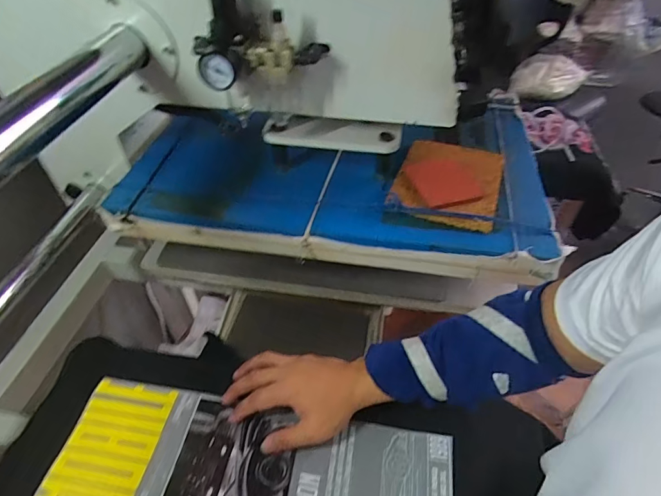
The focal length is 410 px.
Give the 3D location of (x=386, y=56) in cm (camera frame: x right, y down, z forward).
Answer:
(7.1, -24.2, 52.0)

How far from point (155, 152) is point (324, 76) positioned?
313 mm

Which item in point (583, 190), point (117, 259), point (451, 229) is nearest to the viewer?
point (451, 229)

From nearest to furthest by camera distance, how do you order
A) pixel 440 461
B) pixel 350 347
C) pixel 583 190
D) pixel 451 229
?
pixel 440 461 → pixel 451 229 → pixel 350 347 → pixel 583 190

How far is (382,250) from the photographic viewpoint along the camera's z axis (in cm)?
53.1

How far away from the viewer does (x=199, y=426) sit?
475 millimetres

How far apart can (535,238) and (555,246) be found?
24 mm

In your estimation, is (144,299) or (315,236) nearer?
(315,236)

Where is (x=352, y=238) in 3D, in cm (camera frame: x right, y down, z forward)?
(2.8, -1.3, 52.8)

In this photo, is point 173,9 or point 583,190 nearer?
point 173,9

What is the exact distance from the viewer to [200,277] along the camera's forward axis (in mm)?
677

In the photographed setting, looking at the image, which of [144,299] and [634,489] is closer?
[634,489]

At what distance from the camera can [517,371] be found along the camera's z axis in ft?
1.272

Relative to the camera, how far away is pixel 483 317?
0.414m

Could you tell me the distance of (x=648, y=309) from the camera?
238 millimetres

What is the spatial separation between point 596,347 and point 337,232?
305 mm

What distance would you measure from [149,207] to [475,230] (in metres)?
0.435

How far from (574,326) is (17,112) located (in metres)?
0.695

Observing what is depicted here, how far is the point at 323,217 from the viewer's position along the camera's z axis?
1.770ft

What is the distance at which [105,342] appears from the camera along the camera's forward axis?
593 mm

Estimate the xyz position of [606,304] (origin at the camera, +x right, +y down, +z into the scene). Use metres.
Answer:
(0.198, 0.040, 0.296)

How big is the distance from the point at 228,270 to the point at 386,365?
0.317 m

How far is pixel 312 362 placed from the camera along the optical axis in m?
0.485
